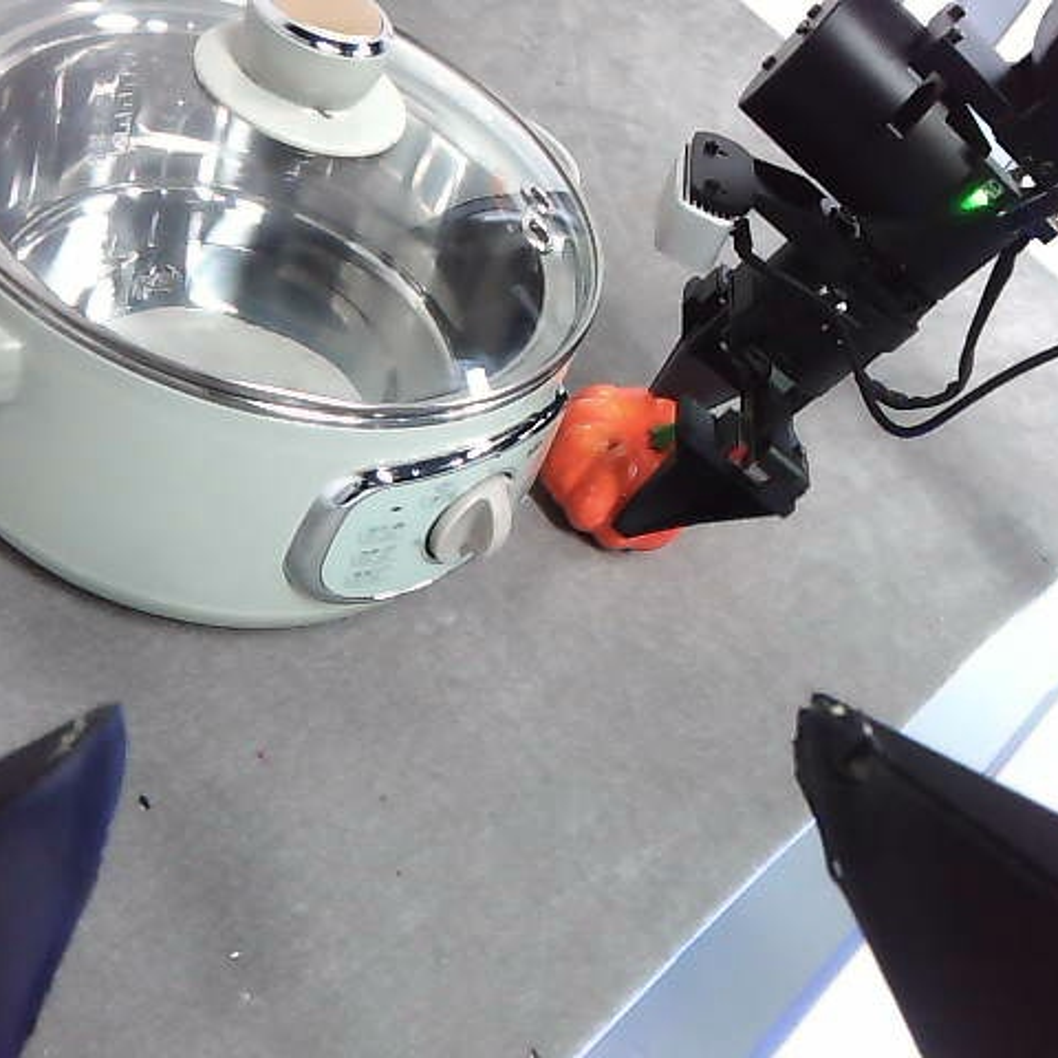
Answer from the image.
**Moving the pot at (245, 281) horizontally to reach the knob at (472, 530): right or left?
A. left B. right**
B

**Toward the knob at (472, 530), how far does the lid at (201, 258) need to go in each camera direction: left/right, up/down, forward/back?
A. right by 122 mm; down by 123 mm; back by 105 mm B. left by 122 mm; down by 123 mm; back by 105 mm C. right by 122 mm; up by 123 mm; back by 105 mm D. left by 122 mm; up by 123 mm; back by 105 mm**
A

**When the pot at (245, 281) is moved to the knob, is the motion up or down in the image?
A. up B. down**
B

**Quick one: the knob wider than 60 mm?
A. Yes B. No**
B

